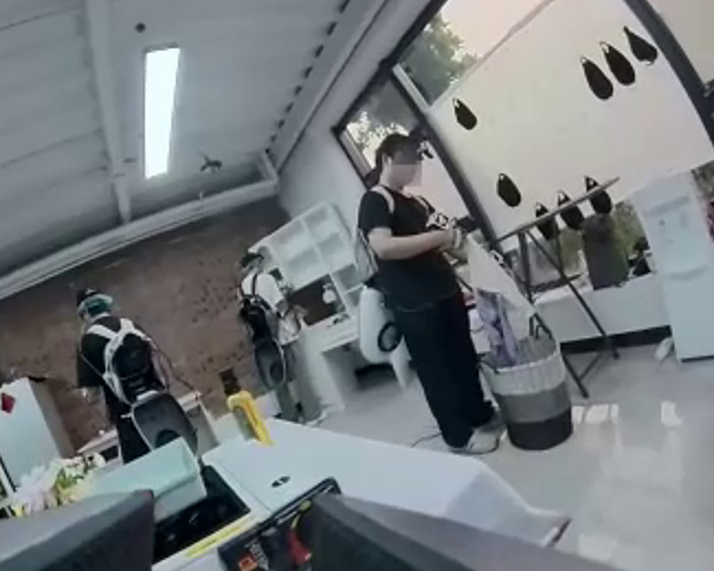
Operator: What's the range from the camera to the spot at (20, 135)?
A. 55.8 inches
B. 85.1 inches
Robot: A.
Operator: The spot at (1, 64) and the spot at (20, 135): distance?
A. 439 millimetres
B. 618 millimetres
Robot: B.
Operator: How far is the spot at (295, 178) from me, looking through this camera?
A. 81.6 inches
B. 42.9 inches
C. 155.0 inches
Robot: C.
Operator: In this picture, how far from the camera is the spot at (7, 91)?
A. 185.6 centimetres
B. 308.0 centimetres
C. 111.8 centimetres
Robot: C.
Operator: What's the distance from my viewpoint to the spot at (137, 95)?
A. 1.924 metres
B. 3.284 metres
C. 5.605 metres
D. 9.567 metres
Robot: A.
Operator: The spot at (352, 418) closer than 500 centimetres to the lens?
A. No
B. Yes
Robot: B.
